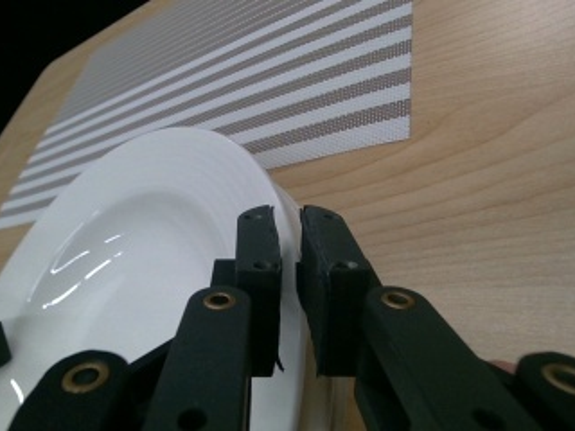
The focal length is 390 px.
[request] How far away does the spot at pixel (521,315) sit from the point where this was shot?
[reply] 133 millimeters
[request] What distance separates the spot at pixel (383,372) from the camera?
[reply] 69 millimeters
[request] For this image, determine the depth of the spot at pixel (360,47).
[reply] 241 millimeters
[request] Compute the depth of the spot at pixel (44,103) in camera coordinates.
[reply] 548 millimeters
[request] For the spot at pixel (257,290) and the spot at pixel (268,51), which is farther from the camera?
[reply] the spot at pixel (268,51)
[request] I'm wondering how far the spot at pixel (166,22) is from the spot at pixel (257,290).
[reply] 461 millimeters
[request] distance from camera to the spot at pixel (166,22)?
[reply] 444 millimeters
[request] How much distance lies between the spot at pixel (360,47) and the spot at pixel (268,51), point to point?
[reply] 81 millimeters
